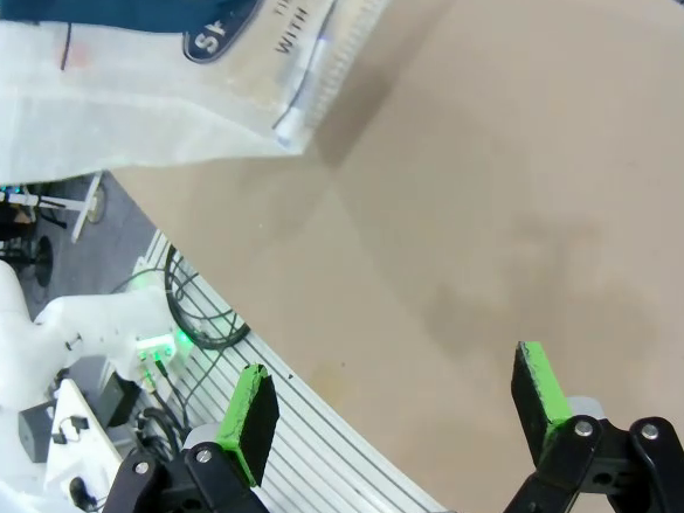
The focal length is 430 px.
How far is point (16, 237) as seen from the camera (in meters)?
1.970

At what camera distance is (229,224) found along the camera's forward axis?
1.727 ft

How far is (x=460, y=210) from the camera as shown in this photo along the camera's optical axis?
0.381 metres

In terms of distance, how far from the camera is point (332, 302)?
0.444m

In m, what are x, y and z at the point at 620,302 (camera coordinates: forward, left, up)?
(0.306, -0.234, -0.038)

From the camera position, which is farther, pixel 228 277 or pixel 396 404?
pixel 228 277

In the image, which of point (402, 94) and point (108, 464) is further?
point (108, 464)

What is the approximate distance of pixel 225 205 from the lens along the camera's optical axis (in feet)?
1.746

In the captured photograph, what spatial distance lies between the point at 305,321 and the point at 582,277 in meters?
0.285

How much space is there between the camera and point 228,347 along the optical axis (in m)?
0.667

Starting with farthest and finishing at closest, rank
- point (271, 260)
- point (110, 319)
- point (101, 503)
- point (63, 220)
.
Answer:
point (63, 220), point (101, 503), point (110, 319), point (271, 260)

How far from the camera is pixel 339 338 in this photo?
0.437 metres

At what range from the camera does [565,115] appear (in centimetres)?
33.5

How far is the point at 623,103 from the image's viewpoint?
0.308m

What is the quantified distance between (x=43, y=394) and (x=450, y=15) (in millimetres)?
736

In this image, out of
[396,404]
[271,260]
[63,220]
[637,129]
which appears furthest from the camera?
[63,220]

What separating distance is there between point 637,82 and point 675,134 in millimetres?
59

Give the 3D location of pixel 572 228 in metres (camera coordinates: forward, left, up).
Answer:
(0.330, -0.198, 0.024)

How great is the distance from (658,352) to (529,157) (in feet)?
0.682

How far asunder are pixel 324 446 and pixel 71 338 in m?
0.434

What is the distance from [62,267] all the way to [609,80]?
2.409m

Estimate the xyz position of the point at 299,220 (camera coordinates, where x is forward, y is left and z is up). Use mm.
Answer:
(471, 47, 40)

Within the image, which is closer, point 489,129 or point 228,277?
point 489,129
